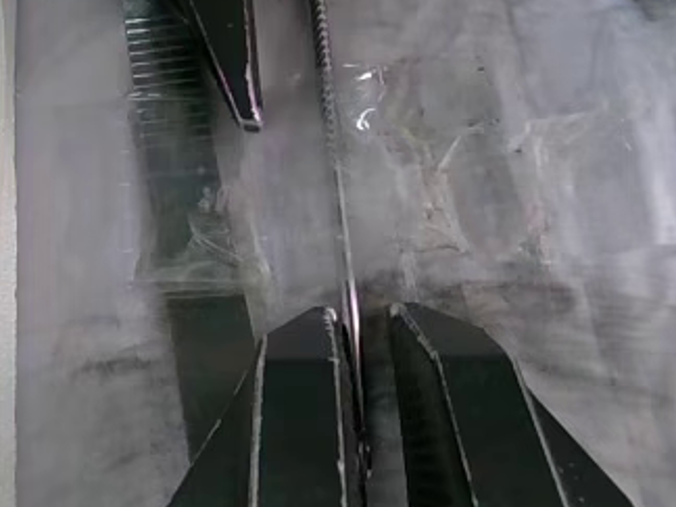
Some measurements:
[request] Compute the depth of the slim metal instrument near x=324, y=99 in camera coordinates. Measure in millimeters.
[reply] 115 mm
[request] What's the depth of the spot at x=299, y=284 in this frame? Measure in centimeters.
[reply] 10.4 cm
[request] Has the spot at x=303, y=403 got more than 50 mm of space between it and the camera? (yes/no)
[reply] Yes
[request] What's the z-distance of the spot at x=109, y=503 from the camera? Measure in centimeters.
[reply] 9.1 cm
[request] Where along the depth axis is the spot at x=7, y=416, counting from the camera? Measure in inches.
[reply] 3.7 in
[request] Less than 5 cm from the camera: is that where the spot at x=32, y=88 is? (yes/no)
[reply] No
